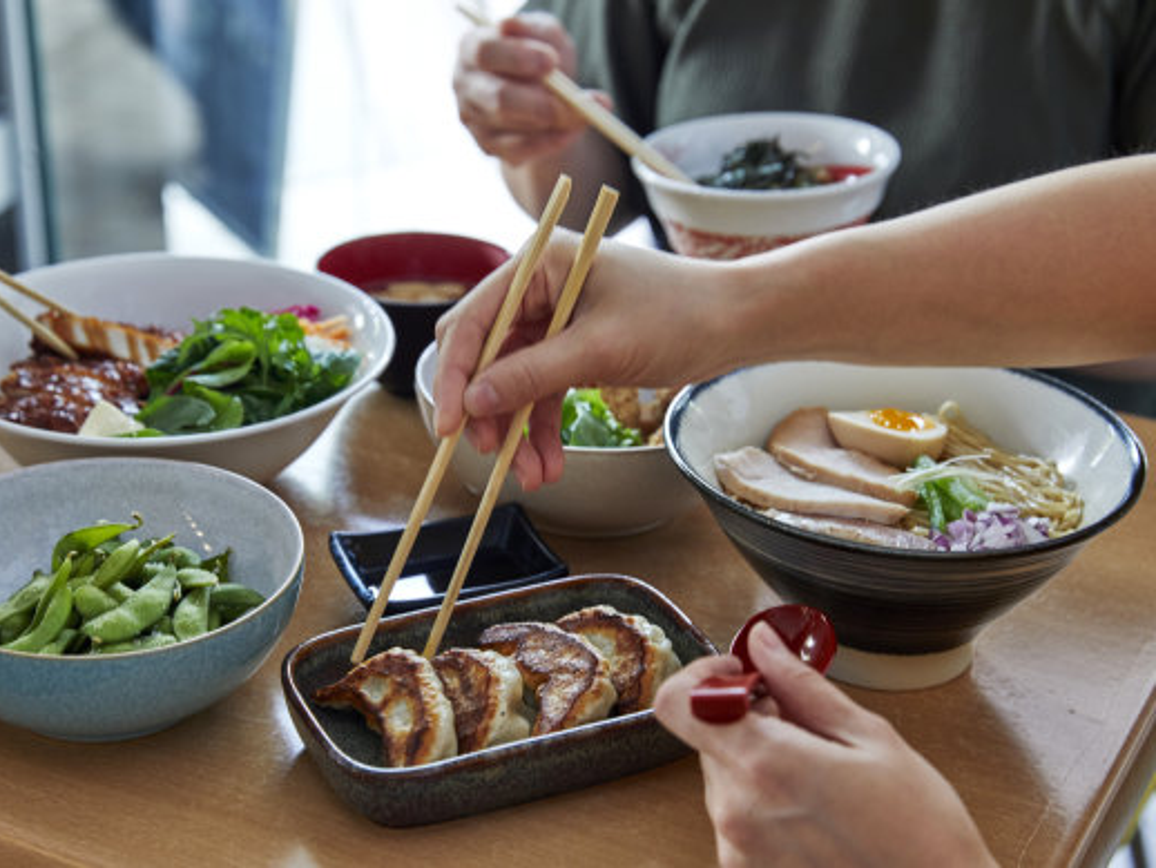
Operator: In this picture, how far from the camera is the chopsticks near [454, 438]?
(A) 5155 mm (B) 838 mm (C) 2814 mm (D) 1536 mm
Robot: B
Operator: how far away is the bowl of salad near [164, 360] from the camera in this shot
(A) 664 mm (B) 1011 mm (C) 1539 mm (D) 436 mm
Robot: B
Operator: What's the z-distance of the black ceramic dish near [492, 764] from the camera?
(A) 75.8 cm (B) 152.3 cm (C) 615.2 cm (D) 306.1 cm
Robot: A
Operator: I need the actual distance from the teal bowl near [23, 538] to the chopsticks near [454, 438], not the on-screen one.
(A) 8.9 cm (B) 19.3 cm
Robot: B
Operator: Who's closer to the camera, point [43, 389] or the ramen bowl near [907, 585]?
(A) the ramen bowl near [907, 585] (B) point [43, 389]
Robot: A
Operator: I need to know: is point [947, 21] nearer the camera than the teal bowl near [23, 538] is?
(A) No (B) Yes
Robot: A
